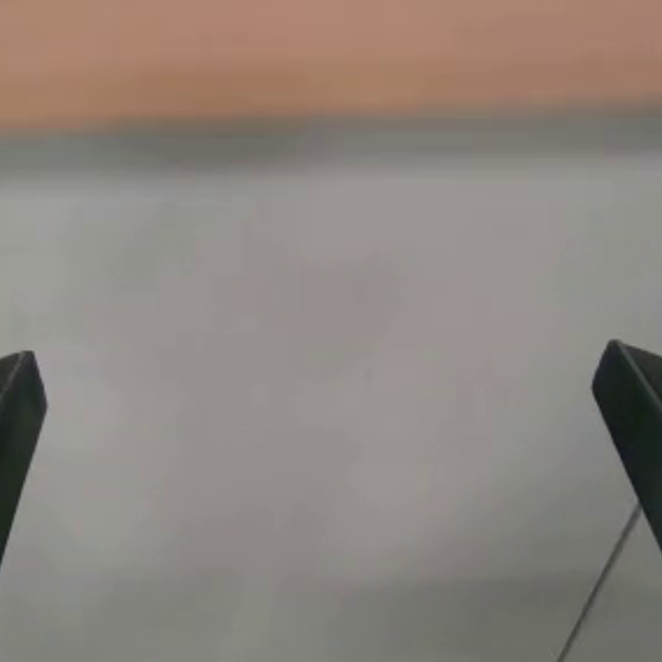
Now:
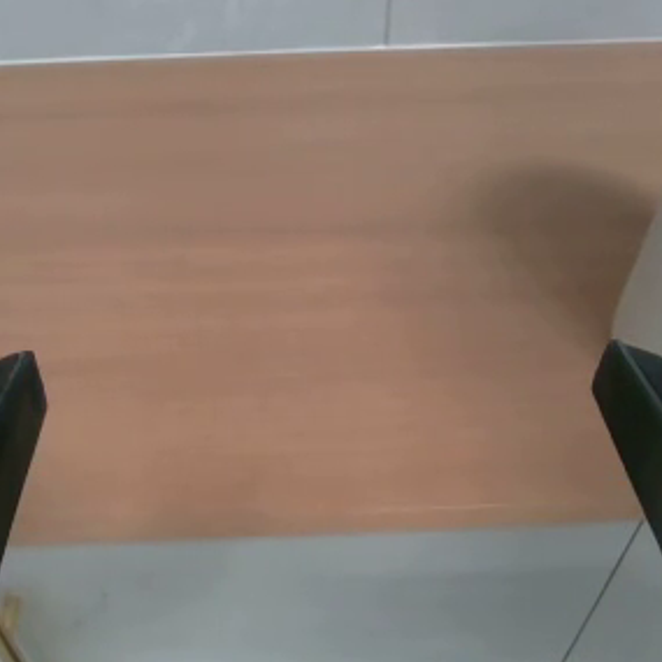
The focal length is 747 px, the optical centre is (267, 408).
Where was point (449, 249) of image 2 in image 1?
out of view
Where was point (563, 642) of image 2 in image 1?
out of view
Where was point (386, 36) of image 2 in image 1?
out of view
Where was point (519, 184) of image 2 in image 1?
out of view
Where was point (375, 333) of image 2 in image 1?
out of view
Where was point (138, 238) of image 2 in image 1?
out of view
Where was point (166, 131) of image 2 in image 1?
out of view
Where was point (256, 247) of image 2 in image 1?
out of view
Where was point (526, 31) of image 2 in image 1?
out of view
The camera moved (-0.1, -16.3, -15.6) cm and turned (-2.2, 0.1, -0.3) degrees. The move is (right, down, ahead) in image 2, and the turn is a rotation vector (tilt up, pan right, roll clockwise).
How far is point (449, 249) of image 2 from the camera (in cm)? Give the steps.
Same point in image 1: out of view, so can't triangulate
Depth ≈ 49.7 cm
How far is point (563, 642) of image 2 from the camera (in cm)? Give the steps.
Same point in image 1: out of view, so can't triangulate
Depth ≈ 49.8 cm
